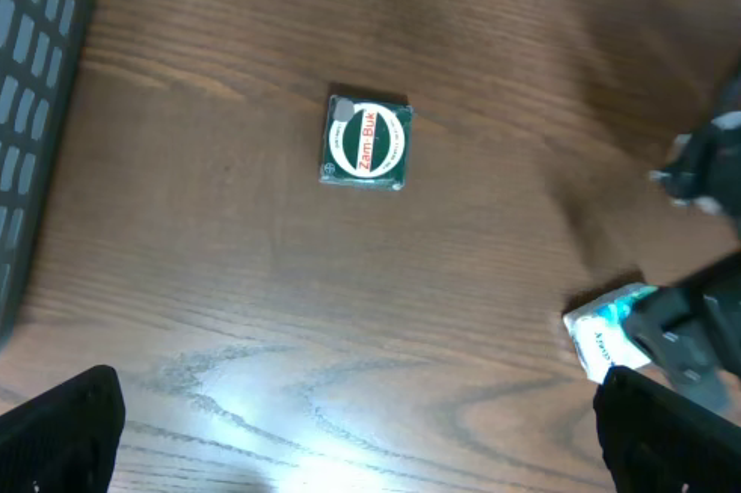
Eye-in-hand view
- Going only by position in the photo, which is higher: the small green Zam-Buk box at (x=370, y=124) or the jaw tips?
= the small green Zam-Buk box at (x=370, y=124)
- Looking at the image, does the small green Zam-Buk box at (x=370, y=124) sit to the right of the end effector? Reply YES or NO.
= YES
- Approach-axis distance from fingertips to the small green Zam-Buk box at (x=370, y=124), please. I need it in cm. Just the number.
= 28.8
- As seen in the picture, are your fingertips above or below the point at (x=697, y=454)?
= above
